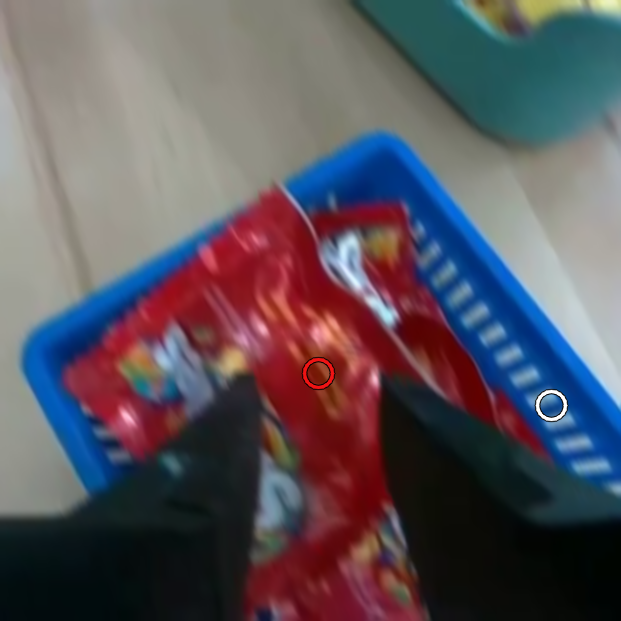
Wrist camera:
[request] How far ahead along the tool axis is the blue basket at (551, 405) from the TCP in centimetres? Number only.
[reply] 3.2
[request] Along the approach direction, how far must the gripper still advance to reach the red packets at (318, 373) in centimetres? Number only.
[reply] 1.6
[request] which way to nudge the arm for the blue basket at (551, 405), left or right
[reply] right
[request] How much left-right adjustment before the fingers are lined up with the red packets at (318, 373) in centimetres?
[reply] left: 0.2
